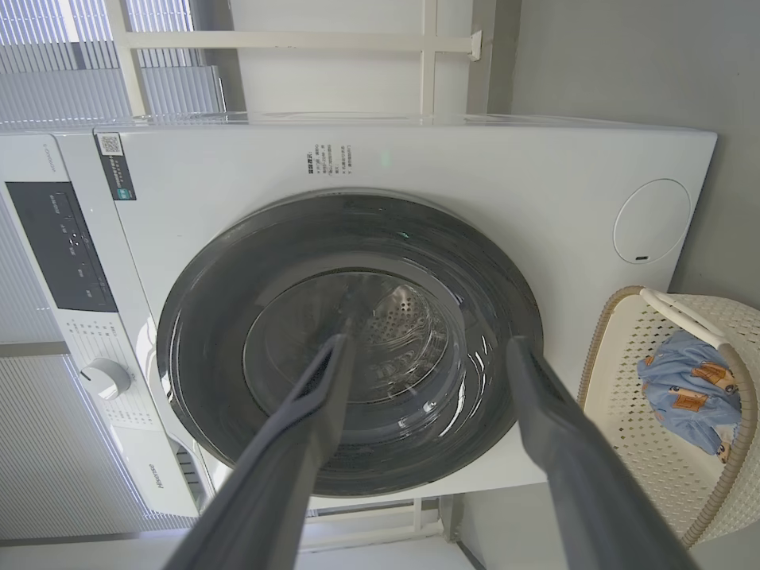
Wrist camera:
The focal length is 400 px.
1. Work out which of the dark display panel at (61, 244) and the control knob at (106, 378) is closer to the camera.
The dark display panel
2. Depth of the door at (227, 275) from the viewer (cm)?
40.3 cm
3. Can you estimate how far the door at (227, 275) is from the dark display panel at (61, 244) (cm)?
18.3 cm
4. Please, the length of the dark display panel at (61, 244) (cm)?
14.5 cm
